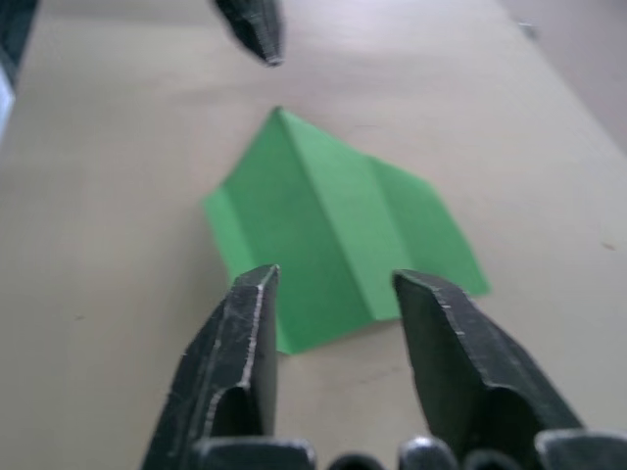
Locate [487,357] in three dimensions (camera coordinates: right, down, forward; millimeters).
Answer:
(29, 21, 64)

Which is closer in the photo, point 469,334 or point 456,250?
point 469,334

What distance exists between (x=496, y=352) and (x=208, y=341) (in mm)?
50

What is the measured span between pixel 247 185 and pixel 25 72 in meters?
0.176

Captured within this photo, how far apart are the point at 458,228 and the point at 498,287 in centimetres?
3.8

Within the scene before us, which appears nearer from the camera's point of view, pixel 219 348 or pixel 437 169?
pixel 219 348

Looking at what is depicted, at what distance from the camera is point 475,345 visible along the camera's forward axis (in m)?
0.066

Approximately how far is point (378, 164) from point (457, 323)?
15.6 cm

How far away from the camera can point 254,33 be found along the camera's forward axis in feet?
0.585

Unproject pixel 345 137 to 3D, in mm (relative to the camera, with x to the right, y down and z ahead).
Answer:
(19, -59, 241)

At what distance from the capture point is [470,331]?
68 mm

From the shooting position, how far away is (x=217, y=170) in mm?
216

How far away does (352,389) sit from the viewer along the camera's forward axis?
0.517 feet

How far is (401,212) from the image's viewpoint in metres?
0.202

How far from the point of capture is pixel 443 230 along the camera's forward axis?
0.208m

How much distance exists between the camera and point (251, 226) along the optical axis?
0.183 metres

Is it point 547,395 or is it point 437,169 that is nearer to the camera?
point 547,395
